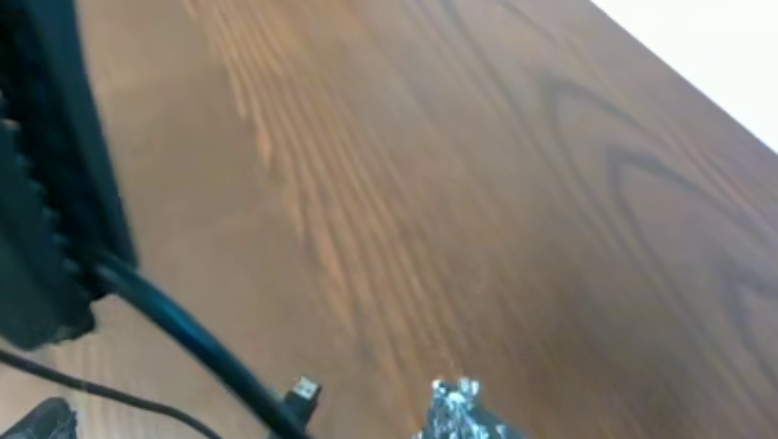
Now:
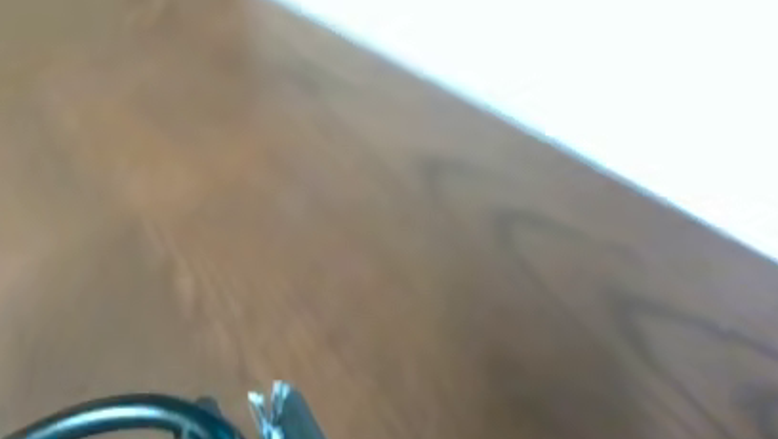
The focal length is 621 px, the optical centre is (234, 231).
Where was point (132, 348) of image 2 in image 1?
[196, 196]
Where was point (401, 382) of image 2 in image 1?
[469, 293]
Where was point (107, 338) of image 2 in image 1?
[172, 181]
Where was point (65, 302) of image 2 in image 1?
[135, 136]
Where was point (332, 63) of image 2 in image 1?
out of view
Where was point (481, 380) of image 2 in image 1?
[554, 311]
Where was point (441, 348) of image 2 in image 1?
[519, 270]
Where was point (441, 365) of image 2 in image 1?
[515, 287]
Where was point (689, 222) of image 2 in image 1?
out of view
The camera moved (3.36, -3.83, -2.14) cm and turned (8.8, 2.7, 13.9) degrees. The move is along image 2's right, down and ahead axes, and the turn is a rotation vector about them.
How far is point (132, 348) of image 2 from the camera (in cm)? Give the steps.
Match in image 1: (196, 196)
Lens distortion: small
Corrected for the turn = (196, 196) rotated by (-8.8, -2.7, -13.9) degrees = (171, 305)
Shift in y = 305 − 348 = -43 px
Pixels from centre = 305 − 231 = 74 px
Depth = (focal length × move down − pixels from centre × move ahead) / shift = (621 × (-3.83) − 74 × (-2.14)) / (-43) = (-2378.43 − (-158.36)) / (-43) = -2220.07 / (-43) = 51.6 cm
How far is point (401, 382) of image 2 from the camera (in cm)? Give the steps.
Match in image 1: (469, 293)
Lens distortion: small
Corrected for the turn = (469, 293) rotated by (-8.8, -2.7, -13.9) degrees = (460, 333)
Shift in x = 460 − 401 = 59 px
Pixels from centre = 460 − 234 = 226 px
Depth = (focal length × move right − pixels from centre × move ahead) / shift = (621 × 3.36 − 226 × (-2.14)) / 59 = (2086.56 − (-483.64)) / 59 = 2570.2 / 59 = 43.6 cm
